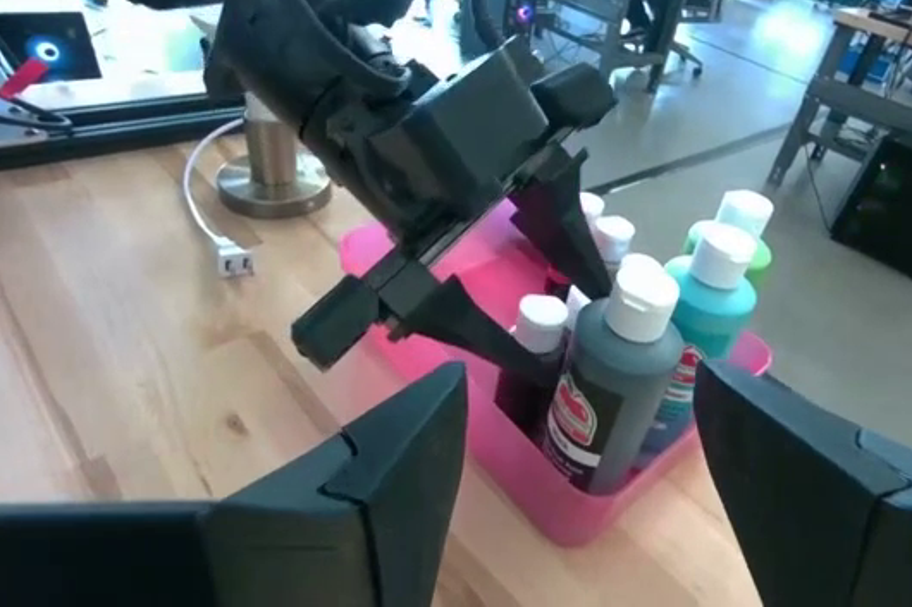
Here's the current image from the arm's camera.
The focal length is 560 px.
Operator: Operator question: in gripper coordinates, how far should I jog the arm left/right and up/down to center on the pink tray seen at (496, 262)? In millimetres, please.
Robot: Move 51 millimetres to the left and 95 millimetres down.
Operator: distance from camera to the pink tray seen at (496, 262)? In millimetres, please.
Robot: It's 498 millimetres away.
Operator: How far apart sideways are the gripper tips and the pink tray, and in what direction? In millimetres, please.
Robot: Roughly 51 millimetres to the left.
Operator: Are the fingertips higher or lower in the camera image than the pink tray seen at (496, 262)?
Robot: In the camera image, the fingertips appear lower than the pink tray seen at (496, 262).
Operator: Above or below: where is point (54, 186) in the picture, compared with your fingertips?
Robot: In the picture, point (54, 186) is above the fingertips.
